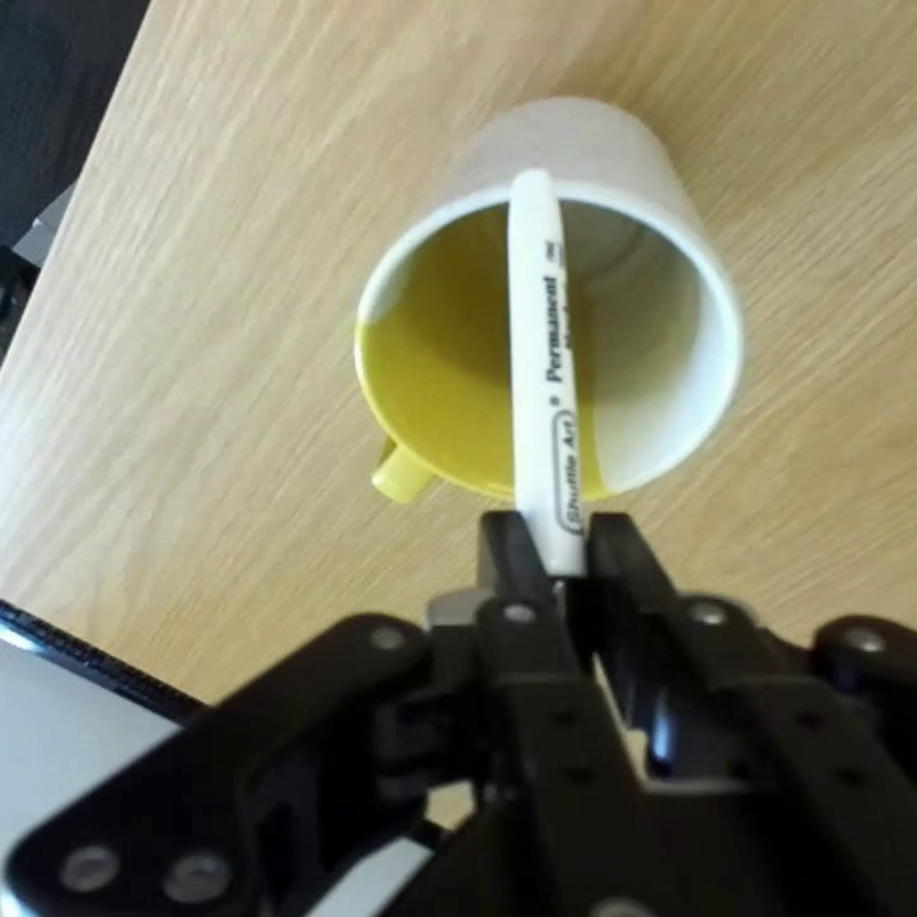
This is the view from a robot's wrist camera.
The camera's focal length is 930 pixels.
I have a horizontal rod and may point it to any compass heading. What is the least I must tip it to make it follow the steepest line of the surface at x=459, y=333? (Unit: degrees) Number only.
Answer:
81
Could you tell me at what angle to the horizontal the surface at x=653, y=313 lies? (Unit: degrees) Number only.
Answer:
83
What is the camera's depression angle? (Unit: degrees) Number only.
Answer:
49
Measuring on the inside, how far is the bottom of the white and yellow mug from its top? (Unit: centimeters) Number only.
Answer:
11.2
